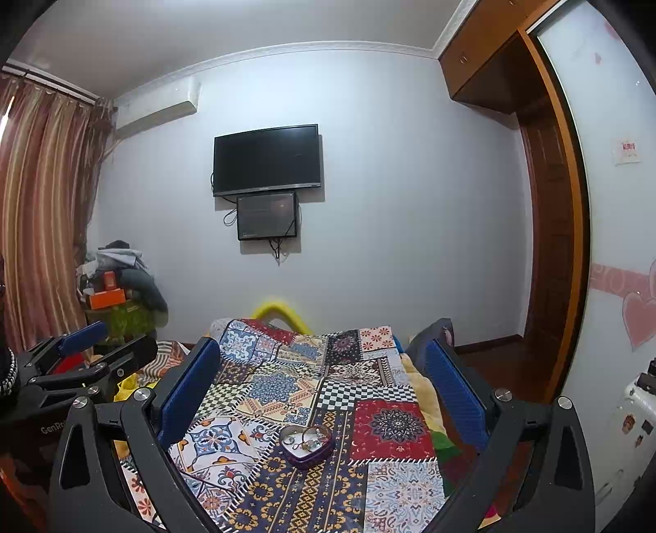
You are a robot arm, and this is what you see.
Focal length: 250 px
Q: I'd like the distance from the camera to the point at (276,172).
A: 150.5 centimeters
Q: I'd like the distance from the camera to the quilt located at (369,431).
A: 41.9 centimeters
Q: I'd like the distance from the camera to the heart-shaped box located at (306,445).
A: 37.9 centimeters
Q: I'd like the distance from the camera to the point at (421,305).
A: 168.3 centimeters
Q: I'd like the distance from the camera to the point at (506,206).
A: 155.6 centimeters
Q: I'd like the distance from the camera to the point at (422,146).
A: 152.3 centimeters
